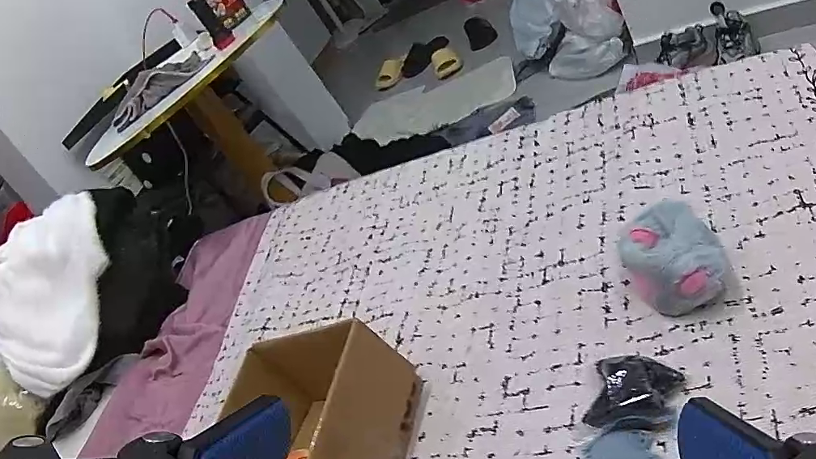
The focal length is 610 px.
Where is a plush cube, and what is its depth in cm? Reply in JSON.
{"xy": [676, 269], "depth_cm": 42.8}
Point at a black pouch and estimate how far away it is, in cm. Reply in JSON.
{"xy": [631, 390], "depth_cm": 39.8}
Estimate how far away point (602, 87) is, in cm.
159.9
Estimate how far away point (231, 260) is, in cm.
93.2
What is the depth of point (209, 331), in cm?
81.7
